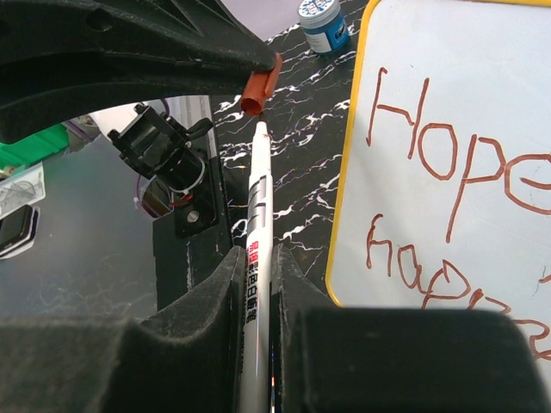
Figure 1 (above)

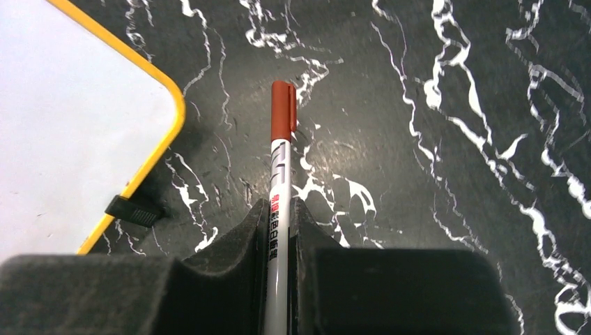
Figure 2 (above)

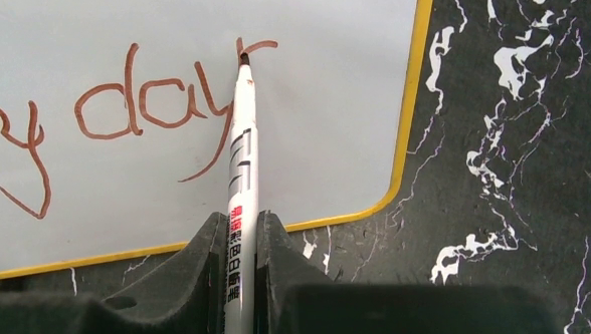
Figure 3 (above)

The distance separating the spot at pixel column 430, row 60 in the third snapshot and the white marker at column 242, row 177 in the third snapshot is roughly 220 mm.
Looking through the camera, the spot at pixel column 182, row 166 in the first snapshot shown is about 524 mm away.
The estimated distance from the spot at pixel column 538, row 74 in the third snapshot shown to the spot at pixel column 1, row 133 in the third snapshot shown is 334 mm.
